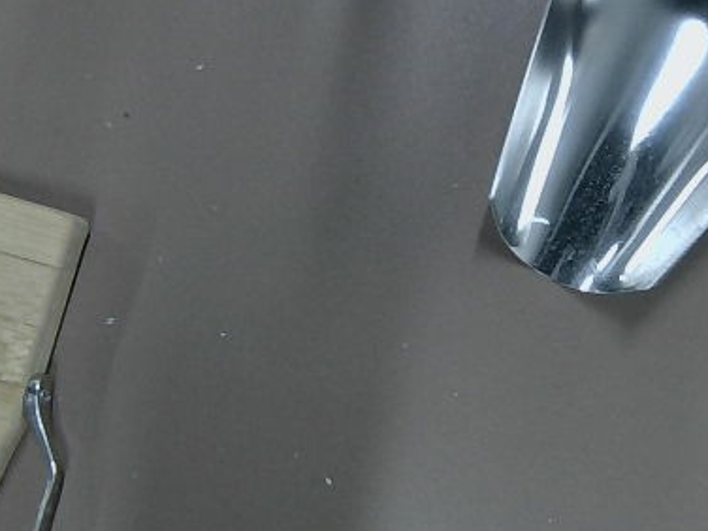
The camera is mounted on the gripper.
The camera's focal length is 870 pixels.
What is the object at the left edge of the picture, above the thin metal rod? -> It is a pale wooden block or board with a rounded corner, partly out of view.
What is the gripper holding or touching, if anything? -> Nothing that can be seen.
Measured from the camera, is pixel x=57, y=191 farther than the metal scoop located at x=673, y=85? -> Yes
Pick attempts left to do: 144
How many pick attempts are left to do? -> There are 144 pick attempts left to do.
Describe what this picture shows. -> A dull grey-brown surface dotted with small specks has a shiny curved metal piece like a scoop at the upper right, and a pale wooden piece with a bent metal rod at the left edge.
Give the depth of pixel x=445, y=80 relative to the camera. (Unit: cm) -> 33.8 cm
